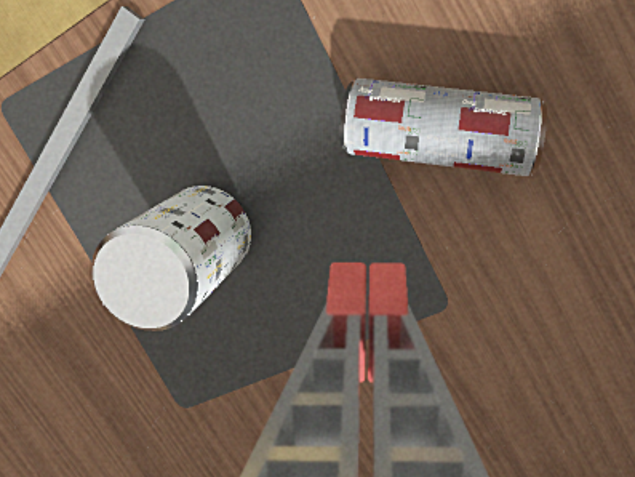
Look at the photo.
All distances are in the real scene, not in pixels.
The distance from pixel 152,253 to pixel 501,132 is 23.6 centimeters.
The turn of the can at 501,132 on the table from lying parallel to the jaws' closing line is 5°.
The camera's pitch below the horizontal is 66°.
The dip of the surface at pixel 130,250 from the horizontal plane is 0°.
